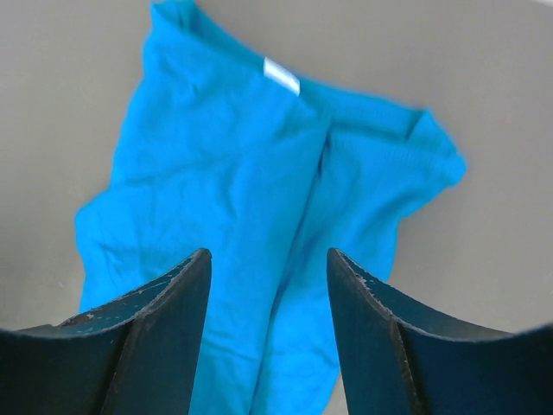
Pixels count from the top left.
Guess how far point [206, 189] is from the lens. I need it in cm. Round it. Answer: 19 centimeters.
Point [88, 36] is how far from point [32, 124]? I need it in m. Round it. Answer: 0.07 meters.
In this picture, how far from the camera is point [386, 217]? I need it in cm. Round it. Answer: 19 centimeters.
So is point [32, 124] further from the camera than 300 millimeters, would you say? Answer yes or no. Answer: No.
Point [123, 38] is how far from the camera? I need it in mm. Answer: 211 millimeters.
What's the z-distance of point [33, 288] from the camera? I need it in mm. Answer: 213 millimeters.
